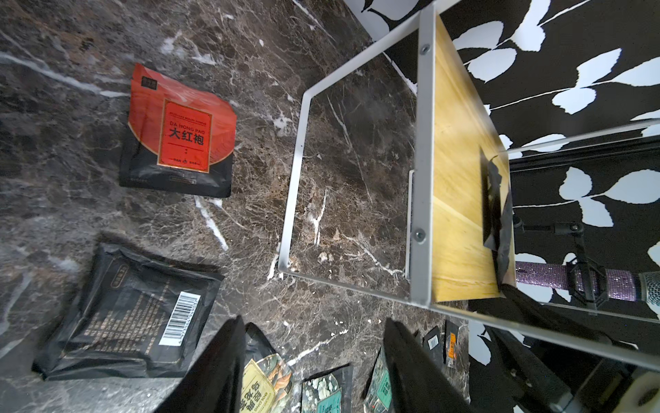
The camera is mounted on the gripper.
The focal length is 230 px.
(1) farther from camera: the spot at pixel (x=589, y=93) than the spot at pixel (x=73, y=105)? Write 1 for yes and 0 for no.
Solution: 1
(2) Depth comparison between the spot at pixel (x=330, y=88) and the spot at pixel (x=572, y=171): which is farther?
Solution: the spot at pixel (x=572, y=171)
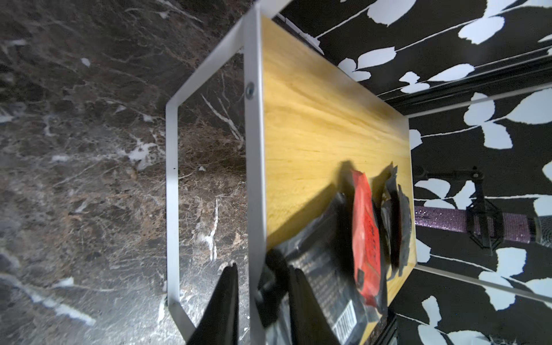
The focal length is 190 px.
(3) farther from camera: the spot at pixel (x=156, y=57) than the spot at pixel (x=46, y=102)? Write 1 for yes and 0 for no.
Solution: 1
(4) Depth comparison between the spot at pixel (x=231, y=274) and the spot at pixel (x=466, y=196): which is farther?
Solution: the spot at pixel (x=466, y=196)
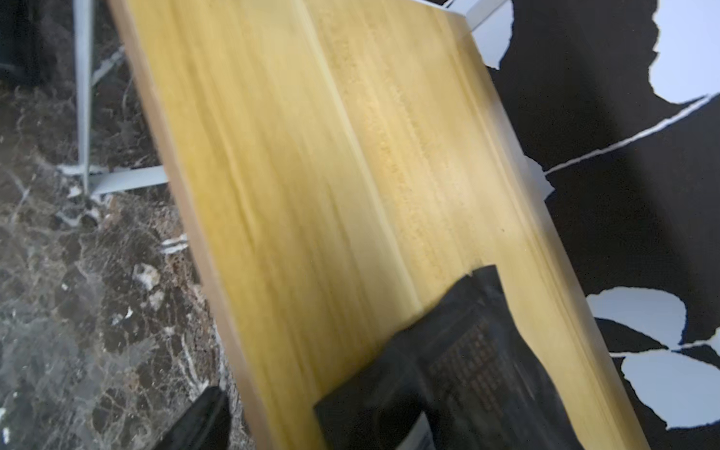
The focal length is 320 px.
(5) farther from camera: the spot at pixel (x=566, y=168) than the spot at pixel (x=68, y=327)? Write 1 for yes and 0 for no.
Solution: 1
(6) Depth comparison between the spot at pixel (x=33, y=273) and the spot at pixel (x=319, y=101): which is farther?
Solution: the spot at pixel (x=33, y=273)
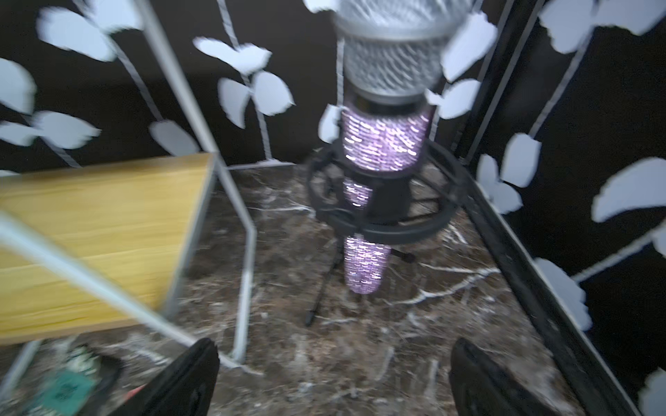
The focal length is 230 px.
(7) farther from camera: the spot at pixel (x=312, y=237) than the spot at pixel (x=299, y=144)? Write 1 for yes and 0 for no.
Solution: 0
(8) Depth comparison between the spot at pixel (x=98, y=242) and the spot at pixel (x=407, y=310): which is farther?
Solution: the spot at pixel (x=407, y=310)
